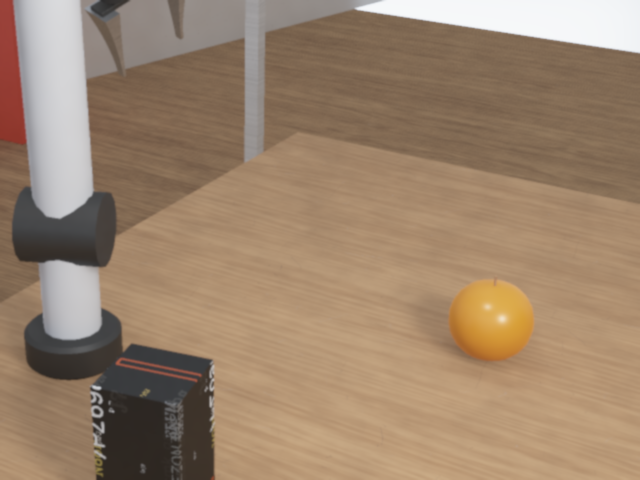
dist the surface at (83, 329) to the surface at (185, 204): 40.9 cm
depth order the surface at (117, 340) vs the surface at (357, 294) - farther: The surface at (357, 294)
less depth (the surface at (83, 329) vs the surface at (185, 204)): The surface at (83, 329)
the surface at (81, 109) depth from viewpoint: 92.6 cm
